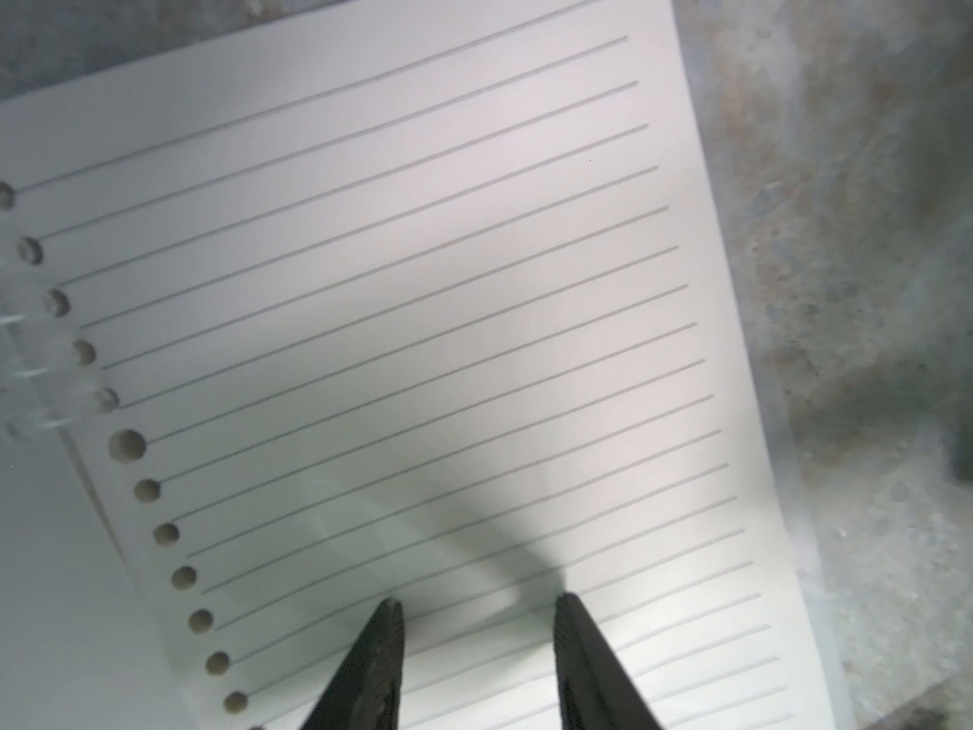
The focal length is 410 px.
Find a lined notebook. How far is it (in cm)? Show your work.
Pixel: (356, 231)
Edge pixels: (87, 482), (740, 332)
Size in pixels = √((740 - 87)² + (482 - 332)²) = 670 px
True size ≈ 14.6 cm
Depth = focal length × true size / size in pixels = 410 × 14.6 / 670 = 8.9 cm
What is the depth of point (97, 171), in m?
0.080
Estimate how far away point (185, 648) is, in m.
0.097
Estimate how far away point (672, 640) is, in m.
0.101
